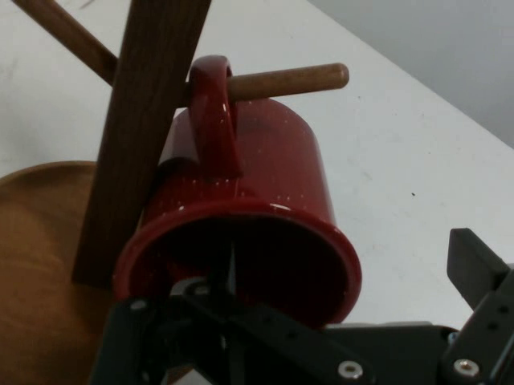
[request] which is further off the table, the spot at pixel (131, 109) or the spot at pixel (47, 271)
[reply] spot at pixel (131, 109)
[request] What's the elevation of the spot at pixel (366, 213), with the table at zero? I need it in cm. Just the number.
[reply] 0.0
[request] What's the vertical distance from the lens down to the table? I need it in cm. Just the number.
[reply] 25.2
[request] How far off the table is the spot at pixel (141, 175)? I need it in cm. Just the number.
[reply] 10.5
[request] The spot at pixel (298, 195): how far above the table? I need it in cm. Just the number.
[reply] 13.0
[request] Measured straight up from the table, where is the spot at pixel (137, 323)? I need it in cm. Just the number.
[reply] 13.6
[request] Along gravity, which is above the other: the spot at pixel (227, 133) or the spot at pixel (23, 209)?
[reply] spot at pixel (227, 133)
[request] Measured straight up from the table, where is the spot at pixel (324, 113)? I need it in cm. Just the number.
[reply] 0.0
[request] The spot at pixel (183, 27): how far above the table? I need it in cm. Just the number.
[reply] 17.2
